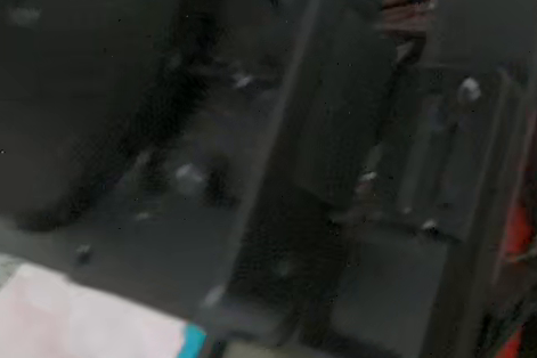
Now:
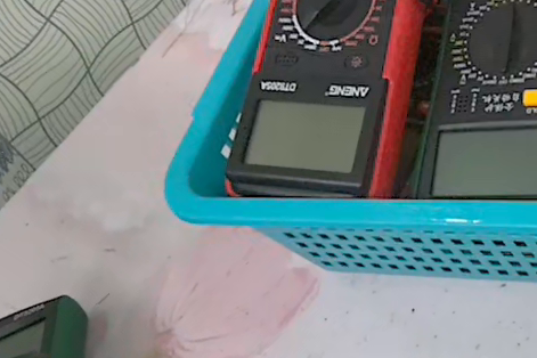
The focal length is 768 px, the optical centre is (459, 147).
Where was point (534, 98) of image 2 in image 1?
out of view
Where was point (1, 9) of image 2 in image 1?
out of view
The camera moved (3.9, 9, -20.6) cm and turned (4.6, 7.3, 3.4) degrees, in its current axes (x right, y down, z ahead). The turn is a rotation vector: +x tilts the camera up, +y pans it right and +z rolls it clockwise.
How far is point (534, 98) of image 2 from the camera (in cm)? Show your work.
In image 1: out of view, so can't triangulate
Depth ~ 37.7 cm
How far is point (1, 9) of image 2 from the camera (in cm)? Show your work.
In image 1: out of view, so can't triangulate
Depth ~ 61.6 cm
